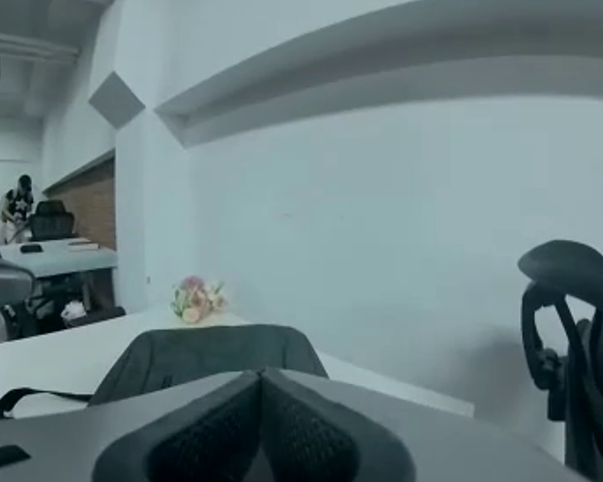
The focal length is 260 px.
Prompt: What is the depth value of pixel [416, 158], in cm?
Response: ~59.3 cm.

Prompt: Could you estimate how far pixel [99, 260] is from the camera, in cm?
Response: ~134.5 cm.

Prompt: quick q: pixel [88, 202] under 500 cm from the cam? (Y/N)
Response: Y.

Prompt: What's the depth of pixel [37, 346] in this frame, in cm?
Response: ~39.8 cm.

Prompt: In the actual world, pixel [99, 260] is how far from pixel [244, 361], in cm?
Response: ~151.2 cm.

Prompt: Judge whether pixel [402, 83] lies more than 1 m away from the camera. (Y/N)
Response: N.

